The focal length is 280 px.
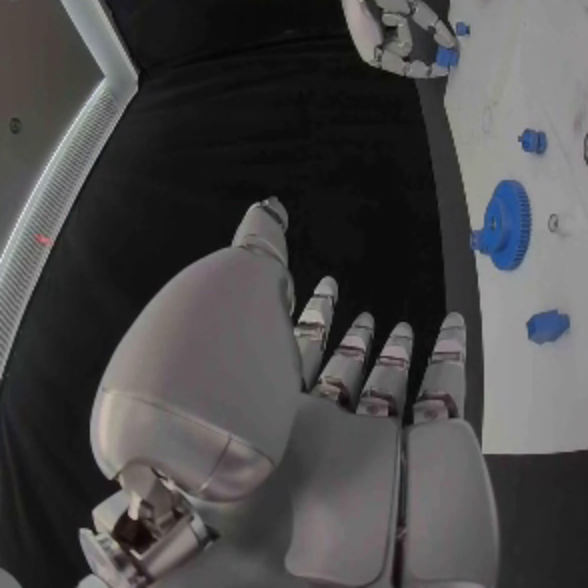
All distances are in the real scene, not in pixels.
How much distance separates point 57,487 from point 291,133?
140.5cm

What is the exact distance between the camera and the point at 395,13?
0.726 feet

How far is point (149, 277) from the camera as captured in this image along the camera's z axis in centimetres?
85.6

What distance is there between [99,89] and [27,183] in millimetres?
637

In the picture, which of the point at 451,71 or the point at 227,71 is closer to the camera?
the point at 451,71

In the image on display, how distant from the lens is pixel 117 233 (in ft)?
3.14

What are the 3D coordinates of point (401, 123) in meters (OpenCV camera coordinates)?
(0.401, -0.473, 0.842)

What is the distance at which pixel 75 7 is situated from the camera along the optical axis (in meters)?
0.75

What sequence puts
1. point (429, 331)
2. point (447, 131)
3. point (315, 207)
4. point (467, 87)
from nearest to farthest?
point (467, 87), point (447, 131), point (429, 331), point (315, 207)

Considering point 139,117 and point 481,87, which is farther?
point 139,117

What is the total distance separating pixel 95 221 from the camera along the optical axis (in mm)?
1014

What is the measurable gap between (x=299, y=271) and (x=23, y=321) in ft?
4.58

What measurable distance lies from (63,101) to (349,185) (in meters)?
1.49

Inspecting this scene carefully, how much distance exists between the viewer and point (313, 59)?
105.3 cm

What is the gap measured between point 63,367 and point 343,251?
1.10 meters

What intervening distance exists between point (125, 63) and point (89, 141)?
505 mm

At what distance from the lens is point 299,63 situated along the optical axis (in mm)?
1060

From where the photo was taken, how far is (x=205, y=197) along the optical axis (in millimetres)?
915

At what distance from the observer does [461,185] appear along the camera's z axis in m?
0.31

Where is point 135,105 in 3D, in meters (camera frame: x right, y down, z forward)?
(-0.986, -0.923, 1.281)

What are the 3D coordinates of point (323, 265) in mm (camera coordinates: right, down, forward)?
(82, -65, 749)

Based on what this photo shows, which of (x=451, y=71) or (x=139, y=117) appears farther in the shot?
(x=139, y=117)

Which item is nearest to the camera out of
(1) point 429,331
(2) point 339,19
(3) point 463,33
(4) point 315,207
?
(3) point 463,33
